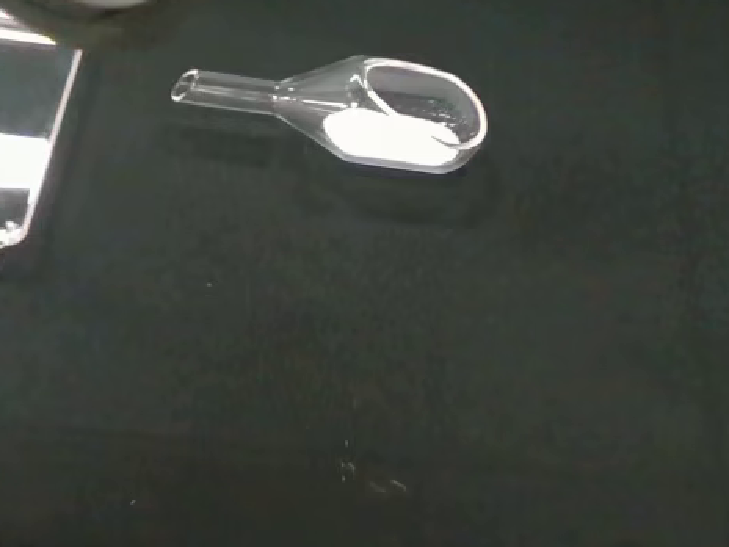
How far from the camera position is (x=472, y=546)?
0.870 ft

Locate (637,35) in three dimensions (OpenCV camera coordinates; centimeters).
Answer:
(10.7, -9.3, 38.2)

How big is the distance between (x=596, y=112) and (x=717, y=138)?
4.5cm

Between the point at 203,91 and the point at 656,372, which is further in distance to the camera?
the point at 203,91

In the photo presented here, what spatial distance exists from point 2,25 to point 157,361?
14.5 cm

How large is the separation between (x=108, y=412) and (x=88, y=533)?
35mm

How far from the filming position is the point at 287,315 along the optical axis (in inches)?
11.69

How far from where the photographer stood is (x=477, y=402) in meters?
0.289

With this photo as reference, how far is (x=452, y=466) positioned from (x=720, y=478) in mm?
81

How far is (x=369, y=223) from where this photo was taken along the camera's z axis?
319 millimetres

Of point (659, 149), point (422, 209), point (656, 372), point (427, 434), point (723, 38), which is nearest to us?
point (427, 434)

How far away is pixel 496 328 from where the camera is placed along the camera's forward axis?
30.4 centimetres

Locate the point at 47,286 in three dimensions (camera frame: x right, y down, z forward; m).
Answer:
(-0.096, 0.004, 0.292)

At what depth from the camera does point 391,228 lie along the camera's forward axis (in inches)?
12.57

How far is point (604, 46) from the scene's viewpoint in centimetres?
37.7

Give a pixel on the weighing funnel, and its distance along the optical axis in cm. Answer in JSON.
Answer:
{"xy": [378, 112], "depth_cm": 32.2}

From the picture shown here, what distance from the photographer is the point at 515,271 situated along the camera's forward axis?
0.316m

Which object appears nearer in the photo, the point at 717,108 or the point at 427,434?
the point at 427,434
